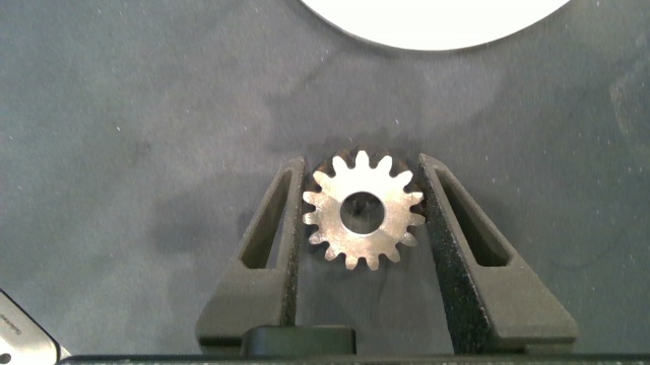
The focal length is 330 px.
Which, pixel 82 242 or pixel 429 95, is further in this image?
pixel 82 242

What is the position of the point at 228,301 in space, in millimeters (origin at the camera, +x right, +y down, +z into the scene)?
(-21, 25, 69)

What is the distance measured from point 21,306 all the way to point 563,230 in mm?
247

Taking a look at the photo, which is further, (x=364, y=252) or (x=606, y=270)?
(x=606, y=270)

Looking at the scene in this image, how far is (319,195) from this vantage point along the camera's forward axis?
104mm

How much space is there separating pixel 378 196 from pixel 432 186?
17mm

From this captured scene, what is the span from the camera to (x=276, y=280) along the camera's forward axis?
73 millimetres

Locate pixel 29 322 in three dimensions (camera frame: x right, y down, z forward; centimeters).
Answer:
(-14.7, 6.9, 16.2)

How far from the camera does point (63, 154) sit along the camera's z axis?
0.459 ft

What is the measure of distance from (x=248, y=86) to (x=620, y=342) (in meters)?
0.182

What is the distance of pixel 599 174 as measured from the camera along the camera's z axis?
0.121 meters

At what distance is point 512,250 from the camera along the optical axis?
0.079 meters

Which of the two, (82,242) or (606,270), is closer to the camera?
(606,270)

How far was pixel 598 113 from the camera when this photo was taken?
0.380 ft

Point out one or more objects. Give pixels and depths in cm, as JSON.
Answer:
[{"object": "white disc", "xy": [437, 23], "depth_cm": 10.8}]

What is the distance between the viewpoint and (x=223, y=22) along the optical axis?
121mm

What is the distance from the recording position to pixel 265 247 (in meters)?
0.090

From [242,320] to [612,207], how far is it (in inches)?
5.41
